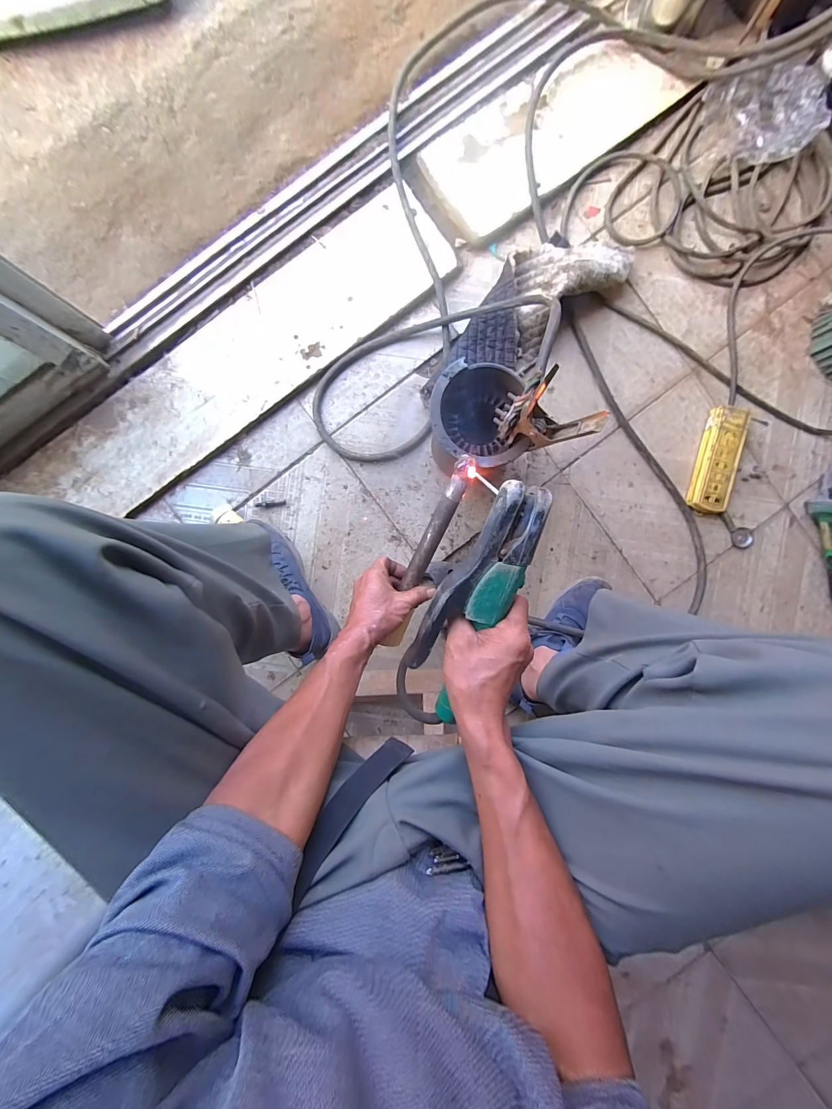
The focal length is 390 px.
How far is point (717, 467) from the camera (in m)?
0.654
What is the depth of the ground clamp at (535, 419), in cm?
45.3
